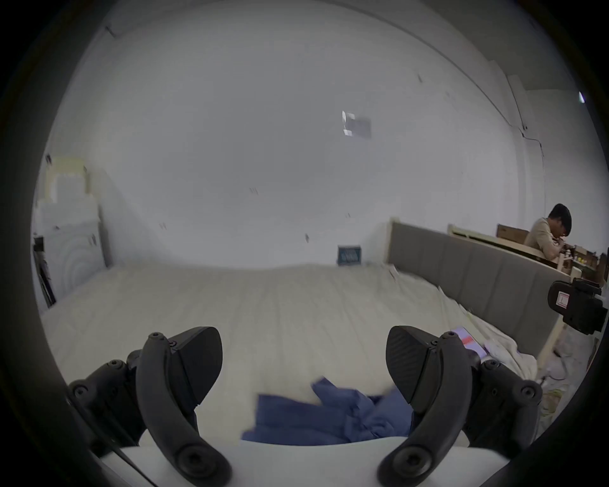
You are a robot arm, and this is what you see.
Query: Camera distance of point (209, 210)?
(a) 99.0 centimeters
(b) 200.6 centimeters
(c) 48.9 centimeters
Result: (a)
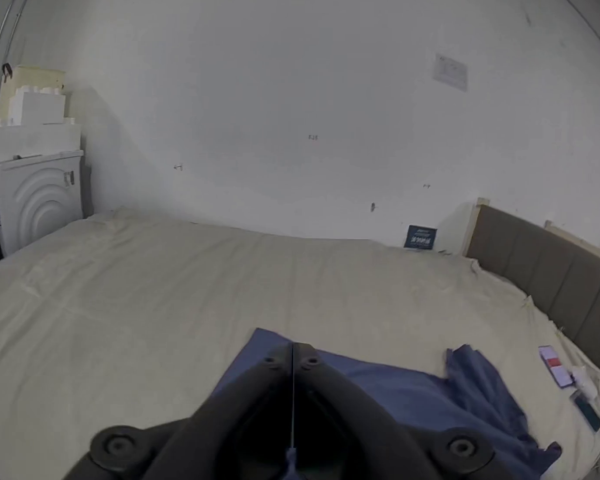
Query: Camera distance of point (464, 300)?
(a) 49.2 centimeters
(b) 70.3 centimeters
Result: (b)
